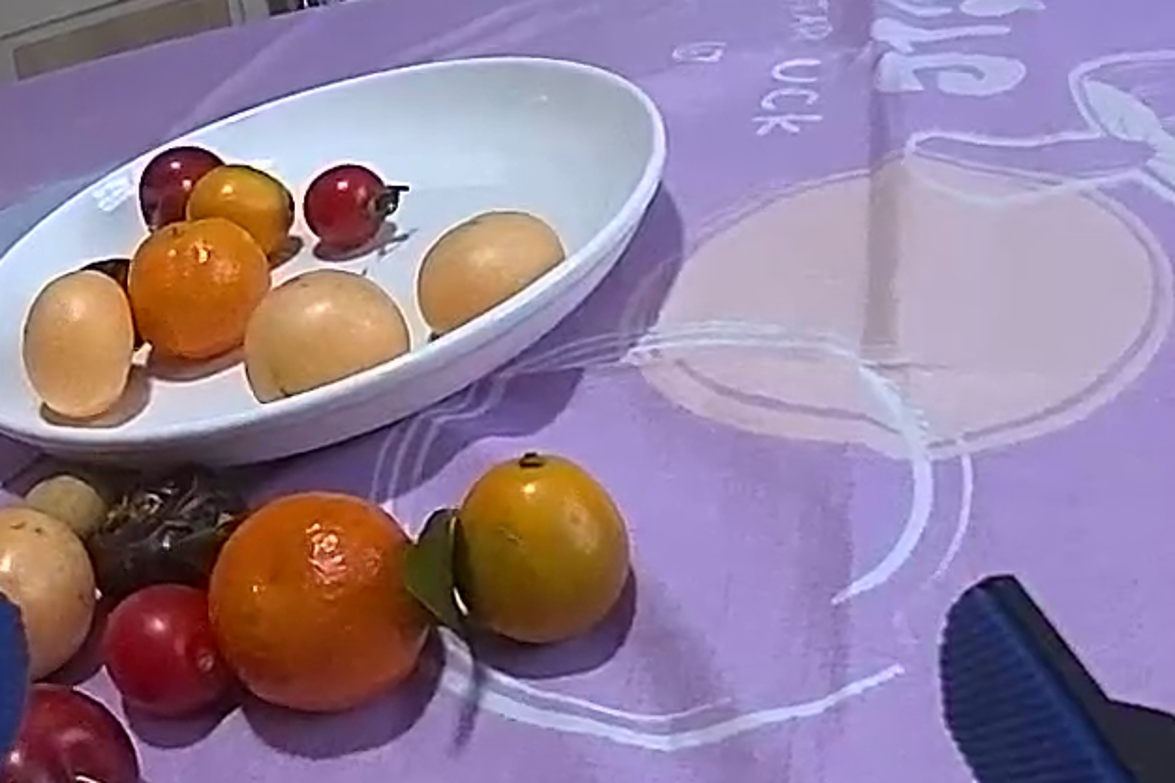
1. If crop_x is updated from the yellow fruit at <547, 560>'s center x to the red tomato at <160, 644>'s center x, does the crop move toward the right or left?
left
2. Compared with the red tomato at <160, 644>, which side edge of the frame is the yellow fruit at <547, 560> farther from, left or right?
left
